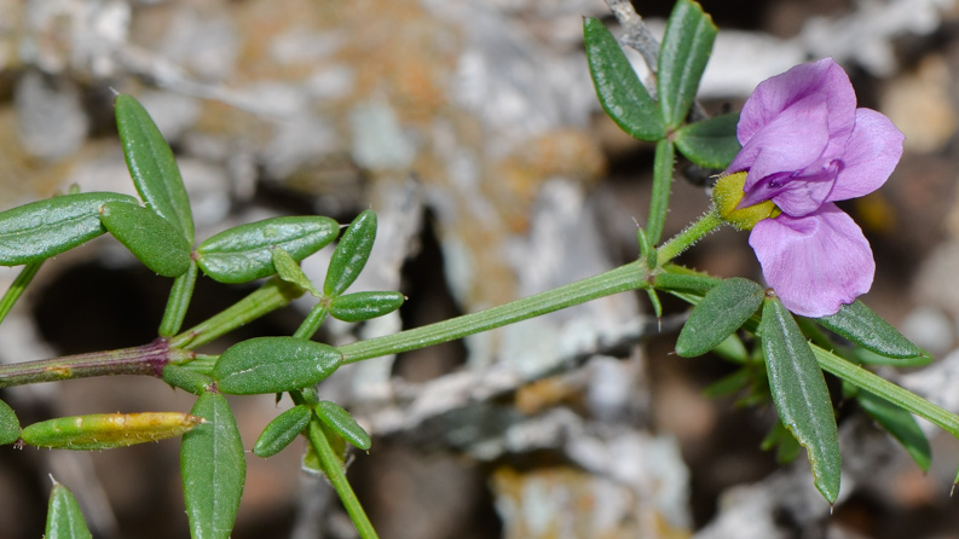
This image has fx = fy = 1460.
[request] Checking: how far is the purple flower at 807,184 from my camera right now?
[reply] 7.3 centimeters
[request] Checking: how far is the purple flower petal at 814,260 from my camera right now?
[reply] 7.3 centimeters
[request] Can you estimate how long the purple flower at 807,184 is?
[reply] 1.3 centimeters
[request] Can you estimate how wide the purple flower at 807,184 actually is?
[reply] 0.8 centimeters
